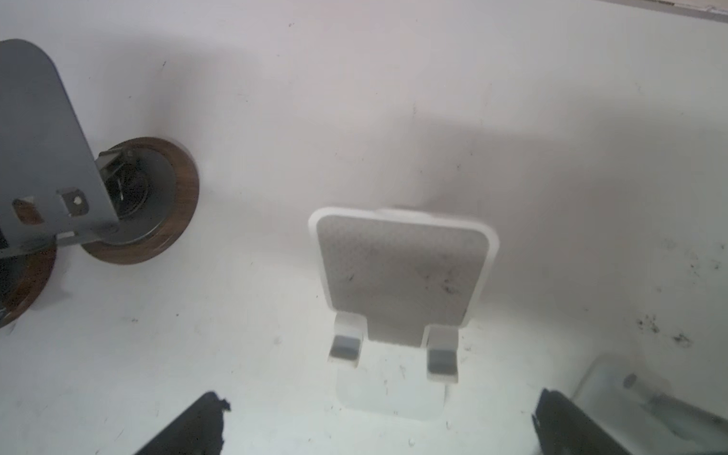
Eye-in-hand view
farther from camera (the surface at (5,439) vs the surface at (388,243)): surface at (5,439)
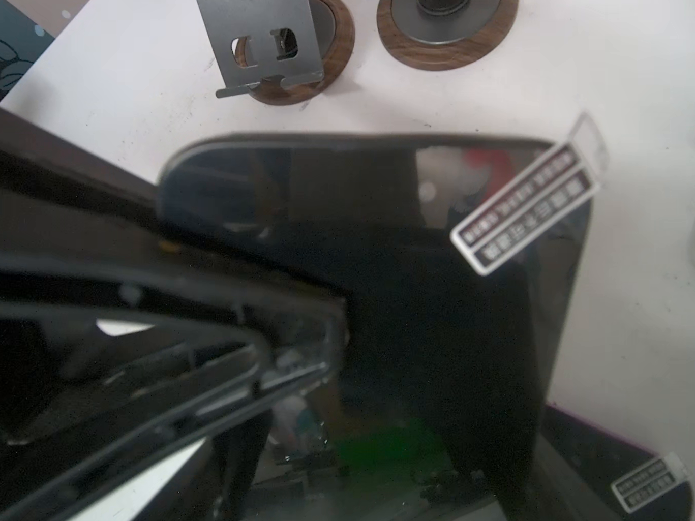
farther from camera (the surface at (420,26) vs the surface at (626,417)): surface at (420,26)
